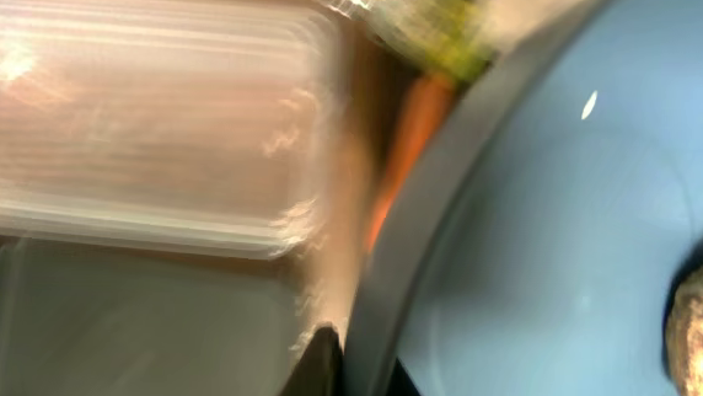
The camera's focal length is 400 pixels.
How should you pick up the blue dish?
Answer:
Grip its rim and keep it level.
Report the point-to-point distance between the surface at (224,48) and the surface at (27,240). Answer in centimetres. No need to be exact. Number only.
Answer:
23
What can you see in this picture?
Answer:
A blurry close-up shows a blue dish with a dark rim and a brownish item in it, beside a clear plastic container, a greyish container and something long and orange with green near its end.
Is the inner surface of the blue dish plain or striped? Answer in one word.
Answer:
Plain
